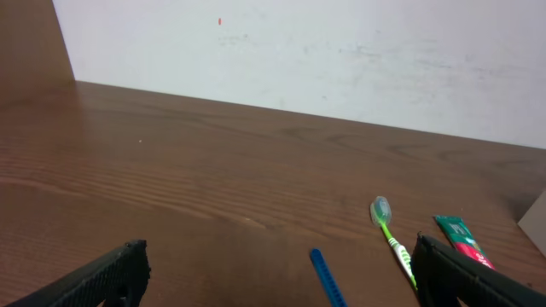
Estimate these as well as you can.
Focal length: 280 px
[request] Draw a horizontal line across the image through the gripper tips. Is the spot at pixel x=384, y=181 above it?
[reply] Yes.
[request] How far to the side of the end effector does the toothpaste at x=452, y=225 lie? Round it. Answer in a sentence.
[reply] To line the gripper up with the toothpaste at x=452, y=225, it needs to move 22 cm to the right.
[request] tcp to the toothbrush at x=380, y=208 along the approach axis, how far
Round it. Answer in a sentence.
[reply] The forward distance from the fingertips along the gripper's pointing direction to the toothbrush at x=380, y=208 is 21 cm.
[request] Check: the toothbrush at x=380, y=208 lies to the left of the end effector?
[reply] No
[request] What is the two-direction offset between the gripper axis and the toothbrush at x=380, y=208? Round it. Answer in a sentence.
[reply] Aligning the claw with the toothbrush at x=380, y=208 in the gripper's frame takes 13 cm to the right and 14 cm down.
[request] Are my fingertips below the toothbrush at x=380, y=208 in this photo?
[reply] Yes.
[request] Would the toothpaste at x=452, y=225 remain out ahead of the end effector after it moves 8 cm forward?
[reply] Yes
